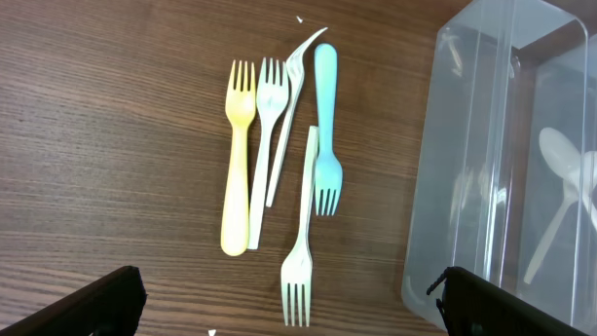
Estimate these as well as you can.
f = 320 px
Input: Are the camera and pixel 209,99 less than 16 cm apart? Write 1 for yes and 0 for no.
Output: 0
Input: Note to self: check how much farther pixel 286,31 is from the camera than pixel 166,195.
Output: 4.6 cm.
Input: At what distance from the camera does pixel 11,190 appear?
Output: 21.9 cm.
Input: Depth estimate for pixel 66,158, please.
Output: 23.1 cm.
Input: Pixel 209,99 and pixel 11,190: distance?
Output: 15.6 cm.
